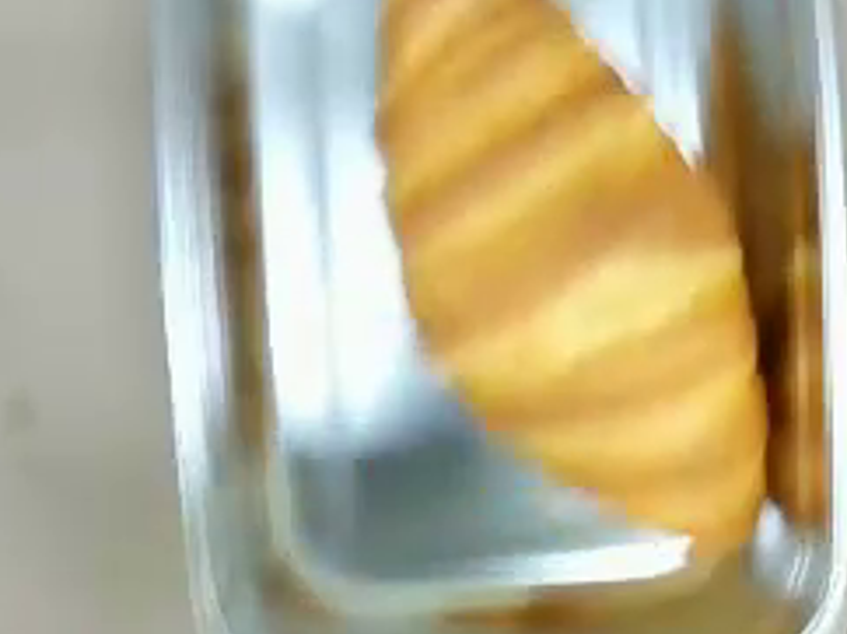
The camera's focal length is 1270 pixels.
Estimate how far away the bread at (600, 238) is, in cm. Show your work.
Actual size ≈ 6.6 cm
Edges: (407, 279), (730, 212)
Size in the image = √((730 - 407)² + (279 - 212)²) = 330 px
Distance = focal length · actual size / size in the image = 1270 · 6.6 / 330 = 25.4 cm
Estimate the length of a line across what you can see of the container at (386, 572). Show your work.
Actual size ≈ 13.0 cm
Edges: (162, 266), (844, 238)
Size in the image = √((844 - 162)² + (266 - 238)²) = 683 px
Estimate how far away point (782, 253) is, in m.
0.251
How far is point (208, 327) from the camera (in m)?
0.243
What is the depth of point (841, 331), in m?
0.233
